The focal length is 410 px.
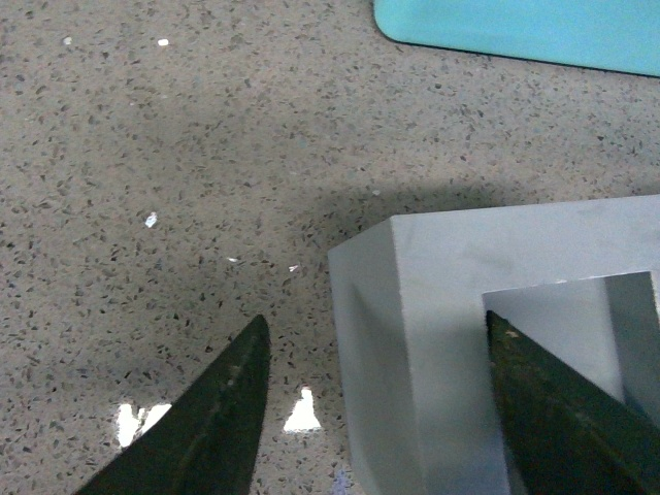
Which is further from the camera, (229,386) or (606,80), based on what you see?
(606,80)

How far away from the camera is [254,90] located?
0.172m

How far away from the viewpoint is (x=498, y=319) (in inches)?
3.73

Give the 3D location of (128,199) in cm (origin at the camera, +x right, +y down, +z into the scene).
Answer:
(-7.6, -2.1, 15.6)

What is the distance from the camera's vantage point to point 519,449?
0.084 metres

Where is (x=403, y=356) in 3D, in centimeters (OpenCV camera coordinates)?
(1.7, 2.3, 9.2)

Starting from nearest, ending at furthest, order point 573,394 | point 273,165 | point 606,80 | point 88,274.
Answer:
point 573,394 → point 88,274 → point 273,165 → point 606,80

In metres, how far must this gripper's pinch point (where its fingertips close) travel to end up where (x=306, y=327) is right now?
0.066

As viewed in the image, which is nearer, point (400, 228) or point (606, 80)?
point (400, 228)

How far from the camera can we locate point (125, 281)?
15.2 centimetres

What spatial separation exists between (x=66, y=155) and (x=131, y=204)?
1.18 inches

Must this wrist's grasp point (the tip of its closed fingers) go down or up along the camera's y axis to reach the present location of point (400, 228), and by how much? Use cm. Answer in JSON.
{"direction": "up", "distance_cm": 2.4}

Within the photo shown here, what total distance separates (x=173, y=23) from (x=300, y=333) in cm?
13.8

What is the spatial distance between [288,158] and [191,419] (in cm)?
12.4

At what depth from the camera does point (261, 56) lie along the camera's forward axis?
175mm

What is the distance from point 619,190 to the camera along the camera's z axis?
206 millimetres

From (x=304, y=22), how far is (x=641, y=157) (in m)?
0.184

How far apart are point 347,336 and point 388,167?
0.077 metres

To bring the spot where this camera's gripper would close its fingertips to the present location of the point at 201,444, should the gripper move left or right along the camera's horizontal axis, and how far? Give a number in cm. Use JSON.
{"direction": "left", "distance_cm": 3.0}

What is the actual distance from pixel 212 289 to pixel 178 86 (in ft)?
0.274

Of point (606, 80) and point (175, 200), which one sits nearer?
point (175, 200)

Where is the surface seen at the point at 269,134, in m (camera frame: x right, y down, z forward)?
(-0.025, -0.050, 0.171)

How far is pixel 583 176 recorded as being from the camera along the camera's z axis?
202 mm

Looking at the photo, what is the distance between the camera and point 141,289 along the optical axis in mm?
153

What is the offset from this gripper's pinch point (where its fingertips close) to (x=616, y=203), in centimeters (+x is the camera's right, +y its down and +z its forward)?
(6.4, -3.1, 0.3)

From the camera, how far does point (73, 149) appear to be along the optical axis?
15.4 centimetres

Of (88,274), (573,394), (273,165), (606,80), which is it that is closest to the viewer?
(573,394)
